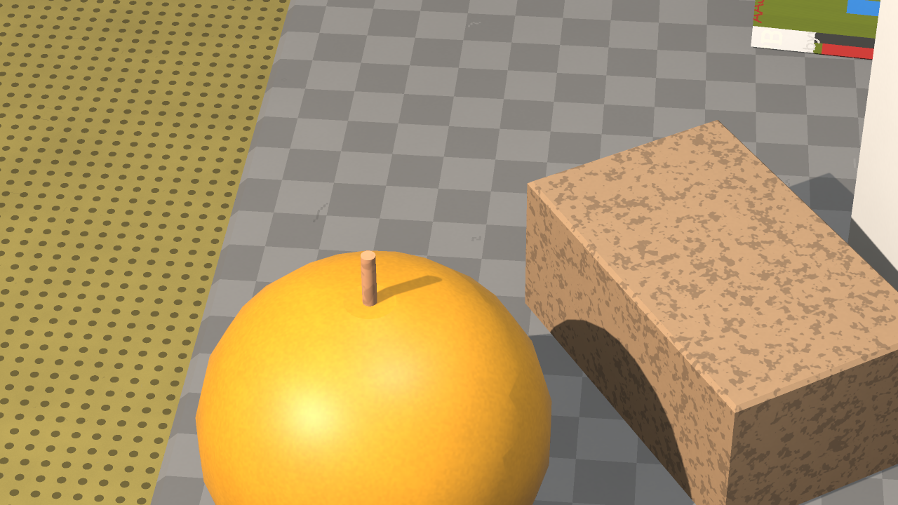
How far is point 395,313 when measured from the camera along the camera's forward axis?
0.38 metres

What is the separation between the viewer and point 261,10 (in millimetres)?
1771

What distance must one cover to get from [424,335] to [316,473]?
0.03m

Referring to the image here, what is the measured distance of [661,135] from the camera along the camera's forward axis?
516 millimetres

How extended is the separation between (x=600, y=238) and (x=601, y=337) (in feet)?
0.07

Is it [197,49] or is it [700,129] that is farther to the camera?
[197,49]

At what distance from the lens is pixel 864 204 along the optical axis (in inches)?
18.03

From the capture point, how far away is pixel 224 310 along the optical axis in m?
0.47

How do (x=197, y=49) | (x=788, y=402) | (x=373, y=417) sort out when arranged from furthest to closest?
(x=197, y=49), (x=788, y=402), (x=373, y=417)

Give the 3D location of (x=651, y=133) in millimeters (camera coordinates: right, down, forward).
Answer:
(46, -27, 516)

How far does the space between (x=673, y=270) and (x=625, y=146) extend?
0.09 m

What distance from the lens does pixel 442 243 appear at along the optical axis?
0.49 meters

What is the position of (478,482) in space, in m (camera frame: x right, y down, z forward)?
(0.005, 0.038, 0.377)

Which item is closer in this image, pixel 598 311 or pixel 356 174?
pixel 598 311

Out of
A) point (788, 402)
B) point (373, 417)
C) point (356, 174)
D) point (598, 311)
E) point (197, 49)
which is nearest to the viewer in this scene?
point (373, 417)

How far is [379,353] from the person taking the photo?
0.38 metres

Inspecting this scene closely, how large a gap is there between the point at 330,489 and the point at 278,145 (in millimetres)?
156

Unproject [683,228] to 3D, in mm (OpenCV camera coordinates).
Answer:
(45, -5, 437)

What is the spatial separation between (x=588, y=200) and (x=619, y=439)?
1.86 inches

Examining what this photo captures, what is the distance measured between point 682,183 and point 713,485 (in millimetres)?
65

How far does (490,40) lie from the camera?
1.790 feet

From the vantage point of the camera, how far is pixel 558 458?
0.44 meters
